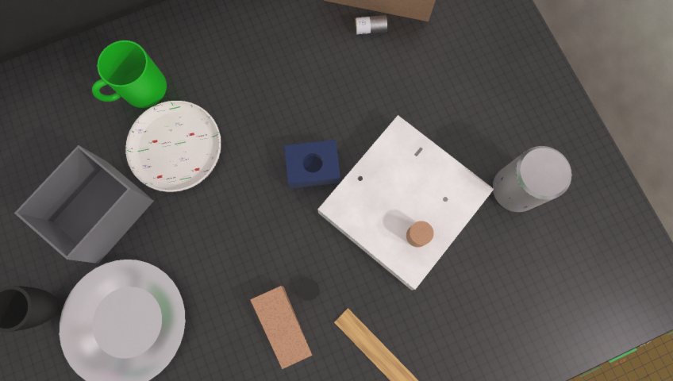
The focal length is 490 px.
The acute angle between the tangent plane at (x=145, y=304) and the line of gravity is 90°.
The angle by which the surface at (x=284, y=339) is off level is 17°.
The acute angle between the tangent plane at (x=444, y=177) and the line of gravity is 90°.
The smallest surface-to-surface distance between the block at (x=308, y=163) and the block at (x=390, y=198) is 0.2 inches.
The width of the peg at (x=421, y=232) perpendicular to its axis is 1.3 inches.
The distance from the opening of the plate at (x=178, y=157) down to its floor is 0.5 inches.
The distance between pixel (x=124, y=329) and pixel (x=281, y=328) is 9.0 inches.
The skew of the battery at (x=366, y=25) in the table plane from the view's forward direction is 85°.
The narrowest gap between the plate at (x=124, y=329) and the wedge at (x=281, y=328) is 3.8 inches.
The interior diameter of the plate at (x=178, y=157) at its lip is 5.6 inches.
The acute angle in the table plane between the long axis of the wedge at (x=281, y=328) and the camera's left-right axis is 66°.
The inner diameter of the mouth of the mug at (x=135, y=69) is 2.7 inches.
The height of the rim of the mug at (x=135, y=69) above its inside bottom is 3.2 inches.
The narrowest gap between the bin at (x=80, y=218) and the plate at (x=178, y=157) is 0.4 inches.
